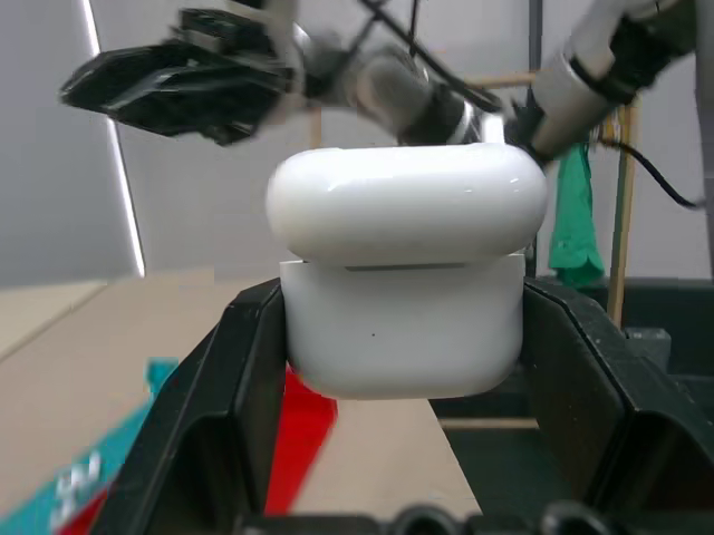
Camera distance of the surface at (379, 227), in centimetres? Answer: About 7.4cm.
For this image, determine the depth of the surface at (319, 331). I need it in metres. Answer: About 0.087m.
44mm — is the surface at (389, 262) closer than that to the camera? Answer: Nope.
